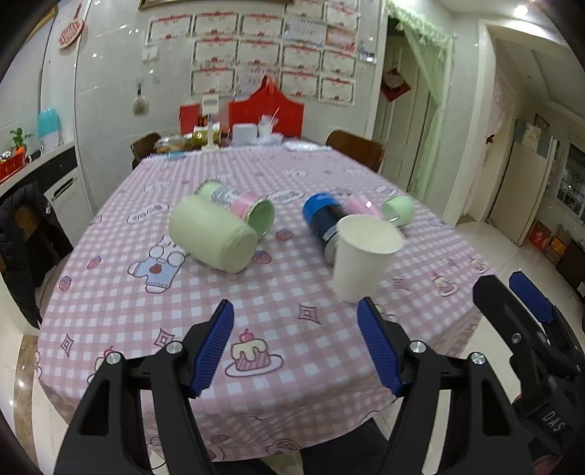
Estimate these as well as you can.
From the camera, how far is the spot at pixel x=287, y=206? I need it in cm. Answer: approximately 44.8 cm
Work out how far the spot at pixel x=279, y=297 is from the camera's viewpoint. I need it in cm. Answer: approximately 25.8 cm
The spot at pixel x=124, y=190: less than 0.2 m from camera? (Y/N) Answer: N
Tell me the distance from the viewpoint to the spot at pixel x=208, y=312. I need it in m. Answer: approximately 0.229 m
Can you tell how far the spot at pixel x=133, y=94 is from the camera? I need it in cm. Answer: approximately 84.8 cm
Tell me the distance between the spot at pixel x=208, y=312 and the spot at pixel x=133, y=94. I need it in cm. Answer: approximately 142.4 cm
